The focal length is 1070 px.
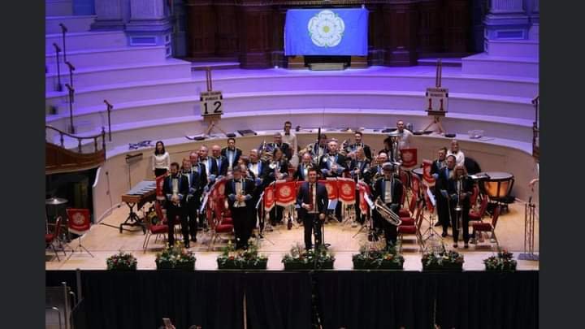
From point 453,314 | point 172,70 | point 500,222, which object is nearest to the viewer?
point 453,314

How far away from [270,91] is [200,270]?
9.41m

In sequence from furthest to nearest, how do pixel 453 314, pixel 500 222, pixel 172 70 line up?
pixel 172 70
pixel 500 222
pixel 453 314

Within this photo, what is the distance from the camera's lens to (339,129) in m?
25.3

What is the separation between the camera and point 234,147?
2155cm

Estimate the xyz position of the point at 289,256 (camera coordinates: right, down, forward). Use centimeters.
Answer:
(-5, 155, 1806)

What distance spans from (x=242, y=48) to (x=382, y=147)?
5652mm

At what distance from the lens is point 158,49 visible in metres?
26.5

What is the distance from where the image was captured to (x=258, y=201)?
66.4 feet

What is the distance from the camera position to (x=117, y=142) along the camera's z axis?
77.5 ft

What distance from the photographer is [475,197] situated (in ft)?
65.6

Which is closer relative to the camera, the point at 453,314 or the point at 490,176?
the point at 453,314

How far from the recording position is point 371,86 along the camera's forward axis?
26.6 meters

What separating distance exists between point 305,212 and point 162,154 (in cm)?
435

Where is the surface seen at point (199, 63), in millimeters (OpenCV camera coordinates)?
(-2463, -2667, 28391)

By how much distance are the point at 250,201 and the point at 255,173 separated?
3.94 ft

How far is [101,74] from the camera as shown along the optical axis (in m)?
25.1

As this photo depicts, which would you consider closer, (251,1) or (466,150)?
(466,150)

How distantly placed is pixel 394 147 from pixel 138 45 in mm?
7996

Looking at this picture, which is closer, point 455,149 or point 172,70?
point 455,149

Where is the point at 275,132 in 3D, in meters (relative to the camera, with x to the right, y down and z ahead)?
(-0.39, -0.77, 25.34)

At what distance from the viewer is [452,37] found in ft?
94.4

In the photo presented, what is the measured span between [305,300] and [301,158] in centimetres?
426
